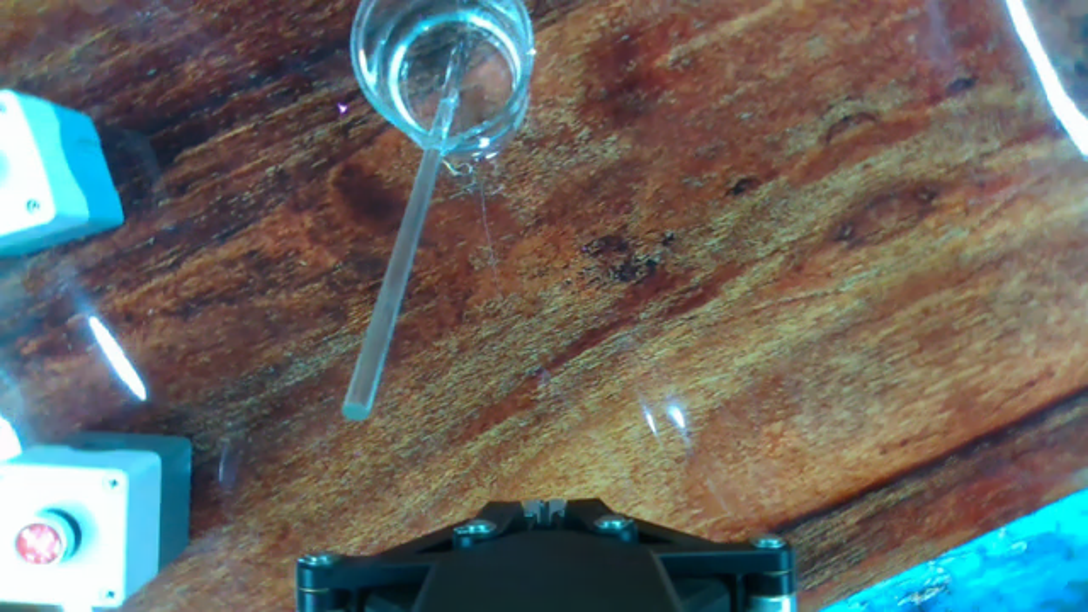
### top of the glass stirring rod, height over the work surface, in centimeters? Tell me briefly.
The top of the glass stirring rod is 24.8 centimeters above the work surface.

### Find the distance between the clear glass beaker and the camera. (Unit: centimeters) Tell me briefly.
The depth of the clear glass beaker is 43.1 centimeters.

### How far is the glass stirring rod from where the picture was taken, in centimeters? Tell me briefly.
The glass stirring rod sits 26.3 centimeters from the camera.

